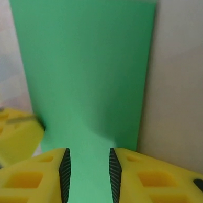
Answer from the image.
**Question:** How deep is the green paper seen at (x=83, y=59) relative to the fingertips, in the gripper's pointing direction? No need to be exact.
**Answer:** 0.02 metres forward.

